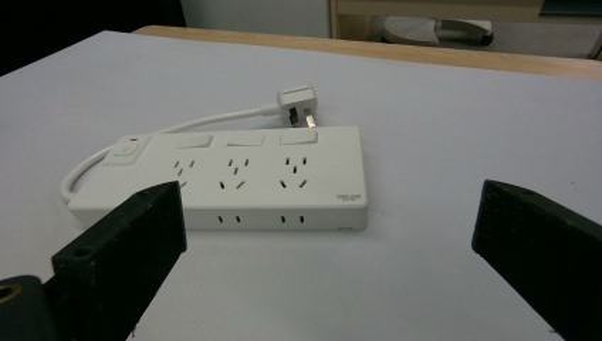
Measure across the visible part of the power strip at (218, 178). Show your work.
True span ≈ 21.0 cm
Edge pixels: (88, 178), (364, 178)
Span in the image = 364 - 88 = 276 px
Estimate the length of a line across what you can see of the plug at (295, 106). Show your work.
True span ≈ 3.6 cm
Edge pixels: (278, 106), (315, 106)
Span in the image = 315 - 278 = 37 px
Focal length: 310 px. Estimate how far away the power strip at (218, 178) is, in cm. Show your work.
Depth = focal length · true span / span in the image = 310 · 21.0 / 276 = 23.6 cm
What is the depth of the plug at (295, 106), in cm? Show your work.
Depth = focal length · true span / span in the image = 310 · 3.6 / 37 = 30.2 cm
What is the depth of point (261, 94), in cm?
35.4
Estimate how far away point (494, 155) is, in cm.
24.5
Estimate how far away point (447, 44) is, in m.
1.785
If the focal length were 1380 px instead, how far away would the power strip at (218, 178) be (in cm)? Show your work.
Depth = focal length · true span / span in the image = 1380 · 21.0 / 276 = 105.0 cm
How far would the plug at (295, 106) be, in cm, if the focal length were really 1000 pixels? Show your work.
Depth = focal length · true span / span in the image = 1000 · 3.6 / 37 = 97.3 cm
